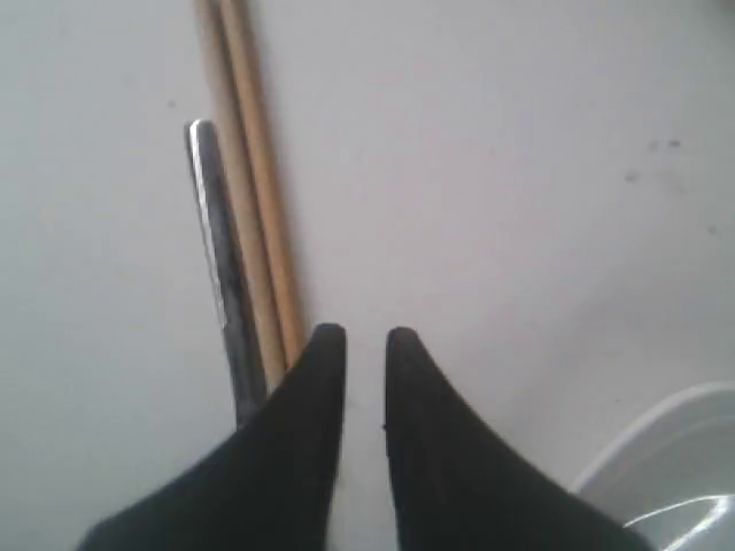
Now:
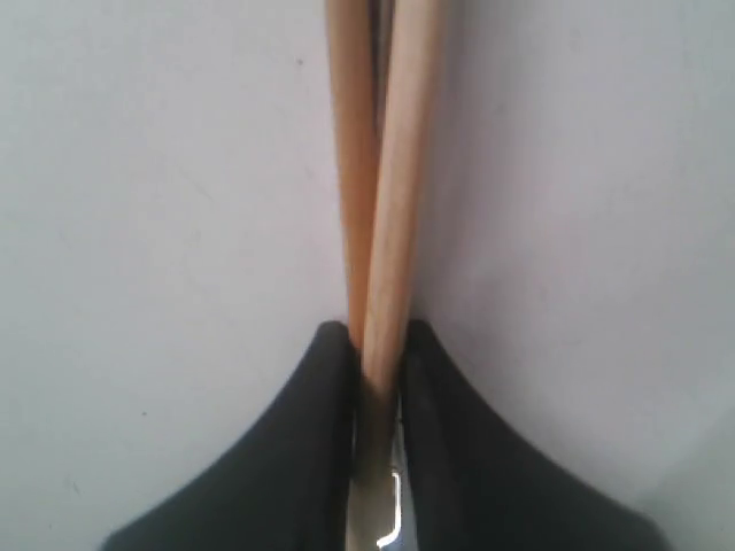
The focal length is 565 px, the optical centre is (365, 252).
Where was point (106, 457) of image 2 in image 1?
[130, 484]
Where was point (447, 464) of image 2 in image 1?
on the gripper
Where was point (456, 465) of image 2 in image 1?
on the gripper
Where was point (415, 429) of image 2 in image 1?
on the gripper
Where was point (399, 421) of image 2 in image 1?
on the gripper
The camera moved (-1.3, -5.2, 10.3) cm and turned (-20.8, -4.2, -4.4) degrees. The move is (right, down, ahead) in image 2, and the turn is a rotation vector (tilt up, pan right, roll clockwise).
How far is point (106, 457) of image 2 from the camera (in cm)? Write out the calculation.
Match in image 1: (130, 484)
Lens distortion: small
Corrected for the turn = (130, 484) rotated by (20.8, 4.2, 4.4) degrees = (184, 249)
Disparity in y = 249 - 457 = -208 px
Pixels from centre = 249 - 252 = -3 px
Depth = (focal length * move down - pixels from centre * move ahead) / disparity = (565 * (-5.2) - (-3) * 10.3) / (-208) = (-2938 - (-30.9)) / (-208) = -2907.1 / (-208) = 14.0 cm
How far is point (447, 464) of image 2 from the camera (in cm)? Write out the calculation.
Match in image 1: it moves with the camera, so can't triangulate
Depth by eye ≈ 7.4 cm
